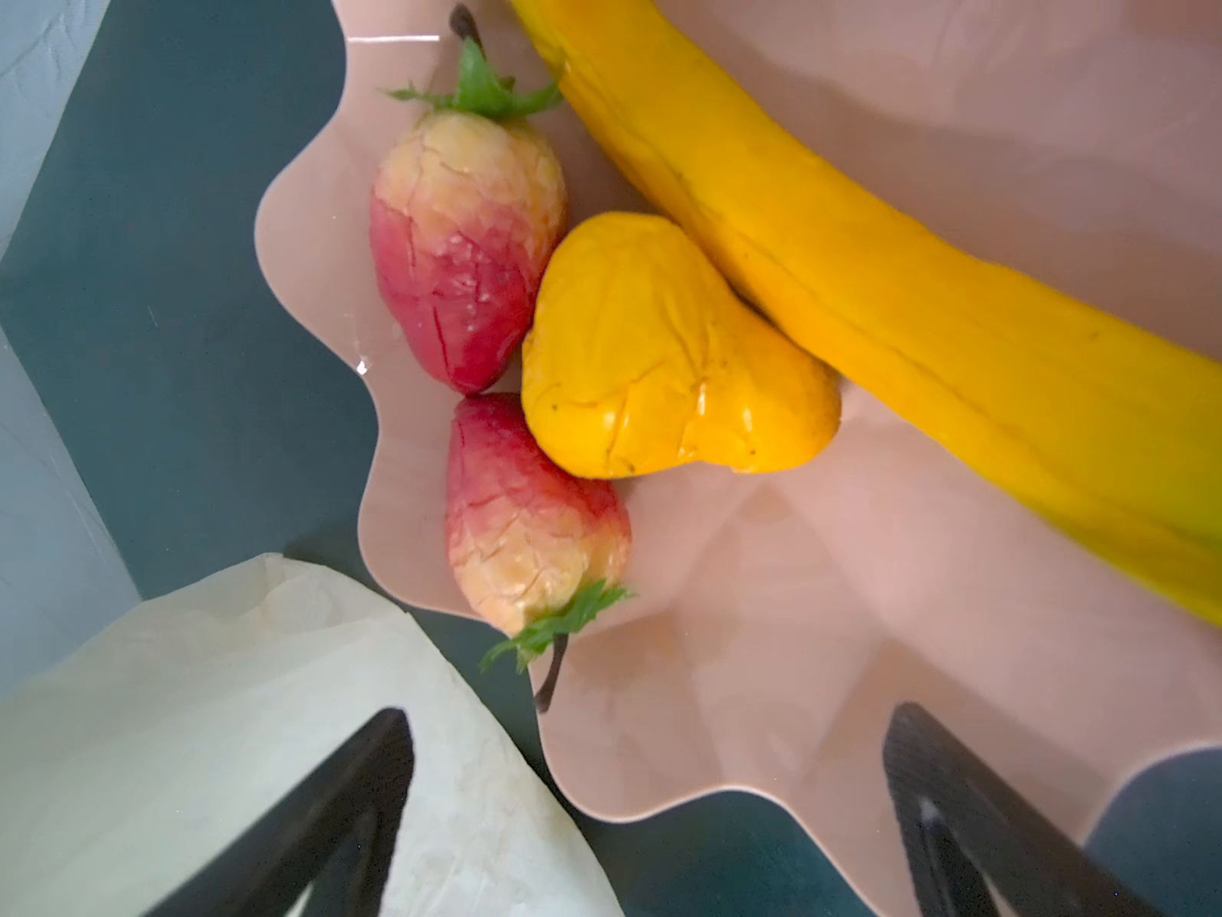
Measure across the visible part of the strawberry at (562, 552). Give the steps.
Real span ≈ 5.1 cm
Edge pixels: (447, 552), (629, 552)
Apparent span = 629 - 447 = 182 px
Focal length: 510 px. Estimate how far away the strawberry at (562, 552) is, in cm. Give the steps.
Depth = focal length * real span / apparent span = 510 * 5.1 / 182 = 14.3 cm
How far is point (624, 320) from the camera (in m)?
0.109
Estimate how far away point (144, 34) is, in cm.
27.0
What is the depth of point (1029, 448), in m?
0.086
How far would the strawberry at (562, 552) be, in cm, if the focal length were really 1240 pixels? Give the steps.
Depth = focal length * real span / apparent span = 1240 * 5.1 / 182 = 34.7 cm
